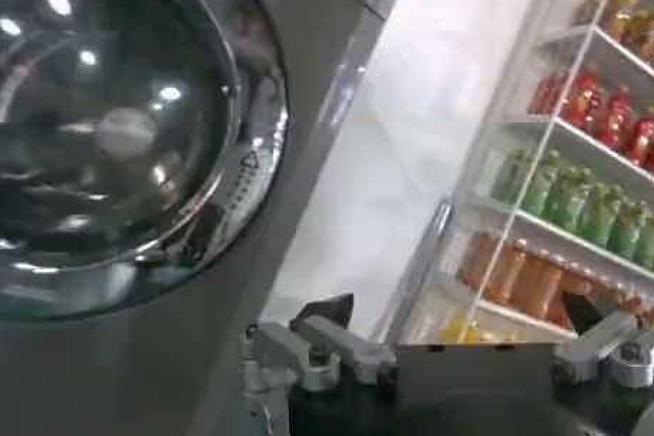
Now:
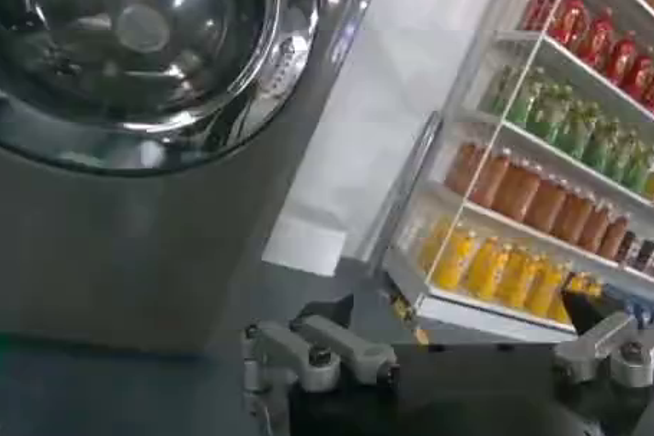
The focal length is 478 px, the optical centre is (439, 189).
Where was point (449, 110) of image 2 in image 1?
[459, 197]
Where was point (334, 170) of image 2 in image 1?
[336, 264]
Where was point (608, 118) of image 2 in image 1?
[633, 201]
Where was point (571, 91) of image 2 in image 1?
[590, 174]
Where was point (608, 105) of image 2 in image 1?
[631, 187]
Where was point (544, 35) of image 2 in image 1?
[556, 117]
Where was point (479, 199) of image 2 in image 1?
[494, 294]
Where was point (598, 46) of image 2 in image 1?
[616, 126]
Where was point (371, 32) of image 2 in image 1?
[371, 117]
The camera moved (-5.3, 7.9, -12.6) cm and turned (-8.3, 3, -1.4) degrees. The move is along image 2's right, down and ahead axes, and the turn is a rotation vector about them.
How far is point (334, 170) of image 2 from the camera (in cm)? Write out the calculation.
Match in image 1: (336, 264)
Lens distortion: small
Without the rotation = (336, 264) rotated by (8.3, -3, 1.4) degrees = (310, 192)
Parallax in x = 310 − 334 = -24 px
Pixels from centre = 310 − 439 = -129 px
Depth = (focal length × move right − pixels from centre × move ahead) / parallax = (478 × (-5.3) − (-129) × (-12.6)) / (-24) = (-2533.4 − 1625.4) / (-24) = -4158.8 / (-24) = 173.3 cm
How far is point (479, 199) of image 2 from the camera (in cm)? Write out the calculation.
Match in image 1: (494, 294)
Lens distortion: small
Without the rotation = (494, 294) rotated by (8.3, -3, 1.4) degrees = (466, 224)
Parallax in y = 224 − 199 = 25 px
Pixels from centre = 224 − 189 = 35 px
Depth = (focal length × move down − pixels from centre × move ahead) / parallax = (478 × 7.9 − 35 × (-12.6)) / 25 = (3776.2 − (-441)) / 25 = 4217.2 / 25 = 168.7 cm
